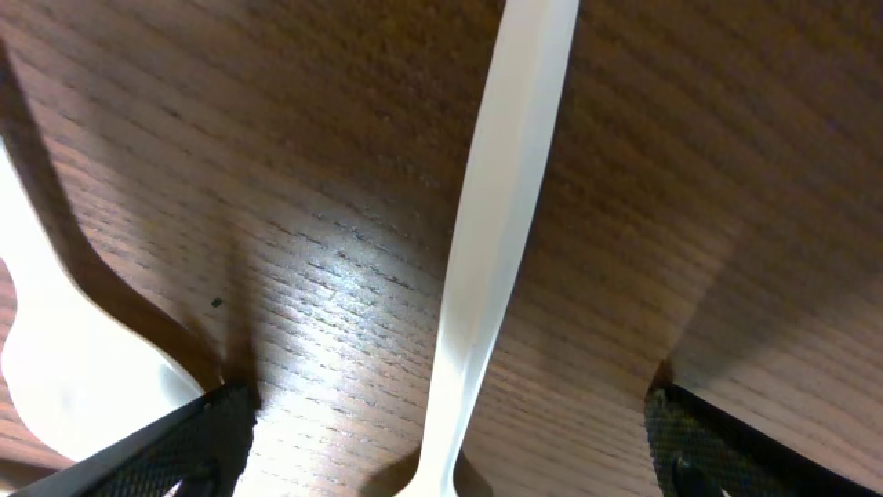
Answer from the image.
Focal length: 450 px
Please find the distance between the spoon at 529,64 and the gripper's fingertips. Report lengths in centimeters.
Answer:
I'd put it at 7.0 centimeters.
